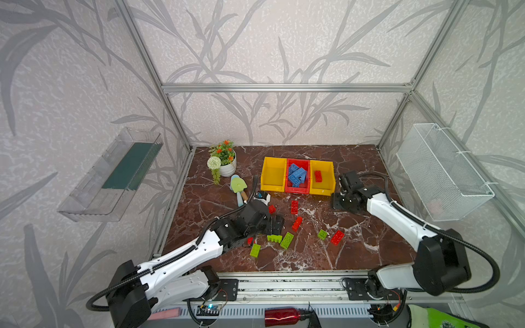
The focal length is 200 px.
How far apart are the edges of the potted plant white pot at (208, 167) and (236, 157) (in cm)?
14.8
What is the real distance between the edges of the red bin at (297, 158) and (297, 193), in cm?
18.8
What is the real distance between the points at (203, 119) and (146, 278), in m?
0.865
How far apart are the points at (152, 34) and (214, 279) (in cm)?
94.7
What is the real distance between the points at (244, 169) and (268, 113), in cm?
33.2
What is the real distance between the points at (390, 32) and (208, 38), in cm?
73.4
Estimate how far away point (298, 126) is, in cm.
116.6
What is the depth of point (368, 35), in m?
0.815
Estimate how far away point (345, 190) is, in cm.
70.9
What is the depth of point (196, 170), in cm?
112.1
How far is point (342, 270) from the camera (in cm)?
80.7
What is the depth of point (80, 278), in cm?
59.1
